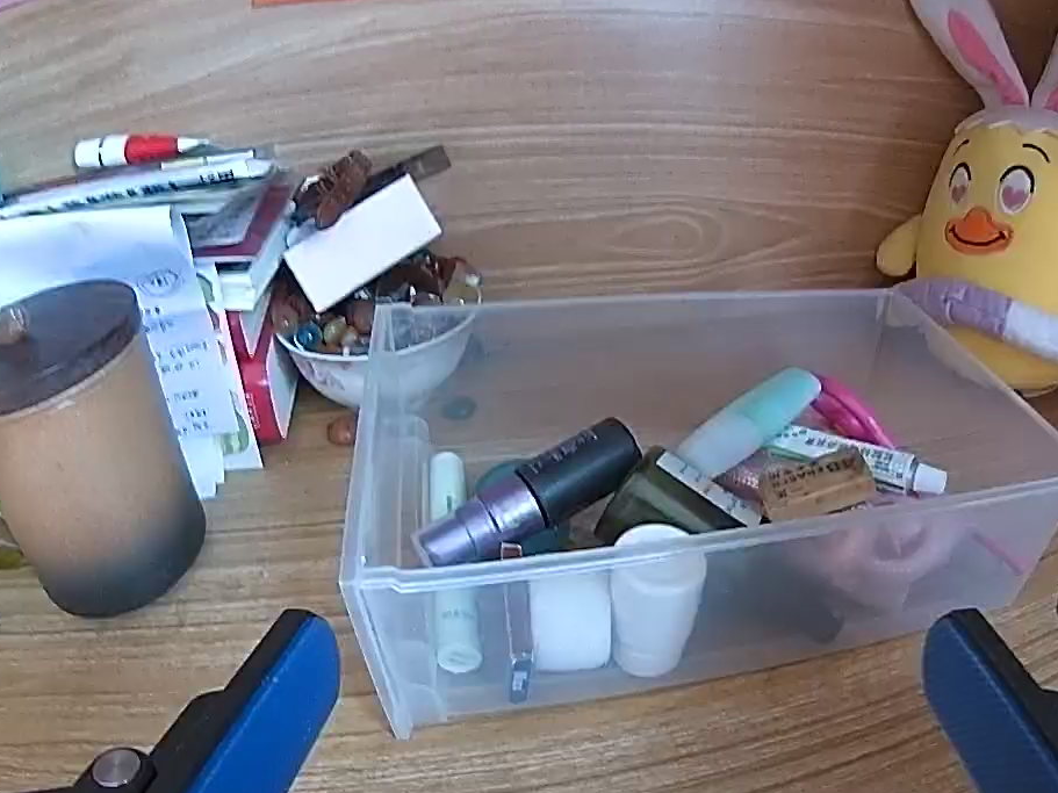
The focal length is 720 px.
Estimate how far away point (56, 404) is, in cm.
17.7
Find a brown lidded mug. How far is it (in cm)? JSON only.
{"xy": [63, 442], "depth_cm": 18.4}
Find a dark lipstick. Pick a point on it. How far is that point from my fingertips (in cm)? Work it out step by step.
Where the fingertips would meet: pixel (632, 604), depth ~ 13.1 cm
Dark lipstick: pixel (563, 470), depth ~ 24.9 cm
Ahead = object depth - fingertip depth = 24.9 - 13.1 = 11.8 cm
Right of the fingertips ~ -2.4 cm
Down from the fingertips ~ -1.6 cm
Straight-line distance = sqrt(ahead**2 + right**2 + down**2) = sqrt(11.8**2 + (-2.4)**2 + (-1.6)**2) = 12.1 cm
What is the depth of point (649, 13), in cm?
35.2
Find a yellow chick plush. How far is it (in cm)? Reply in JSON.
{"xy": [1029, 257], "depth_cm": 34.4}
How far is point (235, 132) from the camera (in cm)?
32.1
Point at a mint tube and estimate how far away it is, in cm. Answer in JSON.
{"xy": [749, 408], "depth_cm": 27.7}
